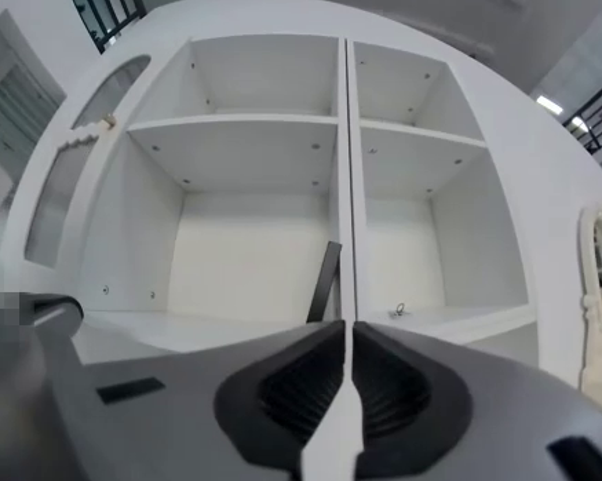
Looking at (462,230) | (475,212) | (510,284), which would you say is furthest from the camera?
(462,230)

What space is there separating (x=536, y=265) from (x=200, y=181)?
1021mm

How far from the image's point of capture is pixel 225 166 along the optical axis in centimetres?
41.7

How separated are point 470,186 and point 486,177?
49 millimetres

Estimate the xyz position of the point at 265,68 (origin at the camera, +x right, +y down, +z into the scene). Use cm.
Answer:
(-11.8, -44.9, 45.7)

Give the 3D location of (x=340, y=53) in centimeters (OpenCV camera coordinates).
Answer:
(6.5, -40.0, 33.9)

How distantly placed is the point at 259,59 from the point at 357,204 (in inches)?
19.53

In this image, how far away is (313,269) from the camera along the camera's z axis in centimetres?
47.1

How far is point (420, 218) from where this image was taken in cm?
47.4

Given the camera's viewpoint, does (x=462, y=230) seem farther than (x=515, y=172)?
No

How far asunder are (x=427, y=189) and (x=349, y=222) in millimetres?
330

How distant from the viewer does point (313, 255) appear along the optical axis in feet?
1.571

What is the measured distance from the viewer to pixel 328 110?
1.874 ft

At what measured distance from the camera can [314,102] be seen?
0.552 m

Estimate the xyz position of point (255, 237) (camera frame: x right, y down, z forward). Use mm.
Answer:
(-107, -6, 498)

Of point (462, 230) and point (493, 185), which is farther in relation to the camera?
point (462, 230)

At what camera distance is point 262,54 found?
1.374 feet

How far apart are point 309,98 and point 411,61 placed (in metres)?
0.308

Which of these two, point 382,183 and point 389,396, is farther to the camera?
point 382,183

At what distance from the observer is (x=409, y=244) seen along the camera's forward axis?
461 millimetres

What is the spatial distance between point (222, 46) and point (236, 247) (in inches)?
19.83

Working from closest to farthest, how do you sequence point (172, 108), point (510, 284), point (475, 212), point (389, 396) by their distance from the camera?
point (389, 396), point (510, 284), point (475, 212), point (172, 108)

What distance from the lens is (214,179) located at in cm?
47.3
